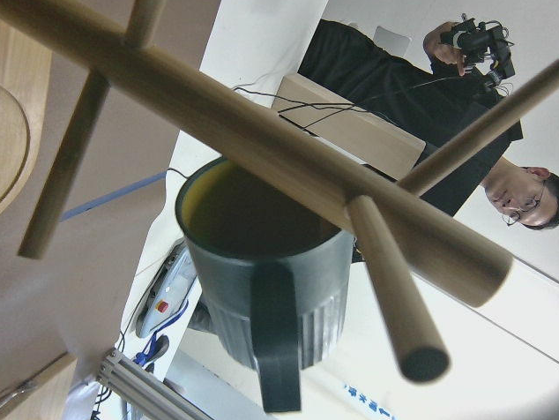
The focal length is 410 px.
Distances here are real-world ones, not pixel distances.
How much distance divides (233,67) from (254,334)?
69.7 centimetres

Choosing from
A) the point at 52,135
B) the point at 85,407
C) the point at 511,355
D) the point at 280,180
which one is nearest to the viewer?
the point at 280,180

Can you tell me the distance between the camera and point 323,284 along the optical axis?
17.7 centimetres

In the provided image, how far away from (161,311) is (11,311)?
2.165ft

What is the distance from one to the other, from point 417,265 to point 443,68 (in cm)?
135.5

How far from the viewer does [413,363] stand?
0.075m

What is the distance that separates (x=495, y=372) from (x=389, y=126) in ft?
7.174

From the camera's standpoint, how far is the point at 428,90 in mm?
1305

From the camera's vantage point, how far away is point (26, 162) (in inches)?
11.95

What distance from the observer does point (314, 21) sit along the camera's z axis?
1015mm

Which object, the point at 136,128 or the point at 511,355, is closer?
the point at 136,128

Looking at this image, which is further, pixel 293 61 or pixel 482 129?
pixel 293 61

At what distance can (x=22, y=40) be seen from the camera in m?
0.248

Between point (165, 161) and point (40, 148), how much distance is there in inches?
7.65

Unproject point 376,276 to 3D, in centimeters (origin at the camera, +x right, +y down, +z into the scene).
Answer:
(2.3, 1.6, 10.0)

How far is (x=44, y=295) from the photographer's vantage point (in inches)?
17.21

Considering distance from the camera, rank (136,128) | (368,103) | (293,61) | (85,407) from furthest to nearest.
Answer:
(368,103) → (293,61) → (85,407) → (136,128)

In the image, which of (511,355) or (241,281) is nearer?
(241,281)

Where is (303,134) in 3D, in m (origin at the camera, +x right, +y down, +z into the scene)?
(0.009, -0.028, 0.154)

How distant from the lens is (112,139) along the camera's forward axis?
1.305ft

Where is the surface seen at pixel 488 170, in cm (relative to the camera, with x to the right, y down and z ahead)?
(47.6, -8.9, 93.0)

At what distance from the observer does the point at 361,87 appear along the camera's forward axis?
1.323m

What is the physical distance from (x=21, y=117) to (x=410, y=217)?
270 millimetres
